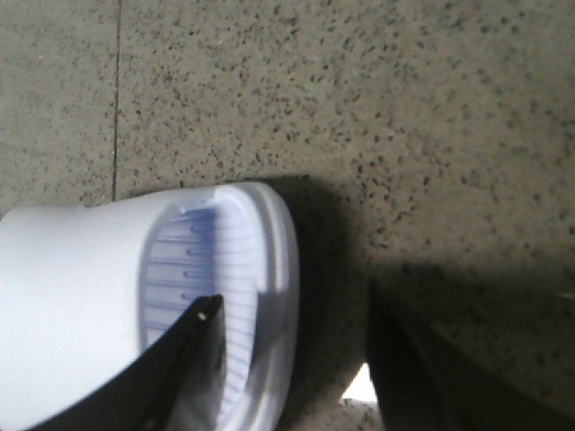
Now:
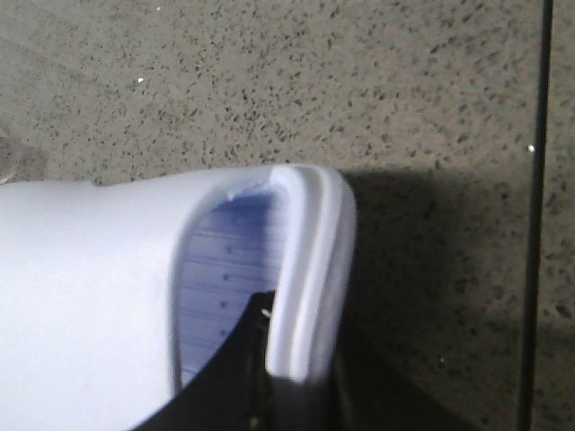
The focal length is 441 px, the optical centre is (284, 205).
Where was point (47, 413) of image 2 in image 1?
out of view
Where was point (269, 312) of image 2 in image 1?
on the gripper
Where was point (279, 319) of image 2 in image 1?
moved
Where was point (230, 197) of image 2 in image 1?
moved
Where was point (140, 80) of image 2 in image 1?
out of view
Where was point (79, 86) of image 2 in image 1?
out of view
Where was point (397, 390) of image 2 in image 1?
on the gripper
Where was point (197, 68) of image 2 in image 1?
out of view
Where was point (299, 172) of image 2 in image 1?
moved
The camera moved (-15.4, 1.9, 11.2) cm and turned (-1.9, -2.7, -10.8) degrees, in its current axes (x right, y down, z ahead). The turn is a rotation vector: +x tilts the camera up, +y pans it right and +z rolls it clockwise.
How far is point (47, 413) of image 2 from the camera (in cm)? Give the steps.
Same point in image 1: out of view, so can't triangulate
Depth by eye ≈ 16.2 cm
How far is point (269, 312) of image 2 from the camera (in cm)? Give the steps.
Same point in image 1: it moves with the camera, so can't triangulate
Depth by eye ≈ 9.8 cm
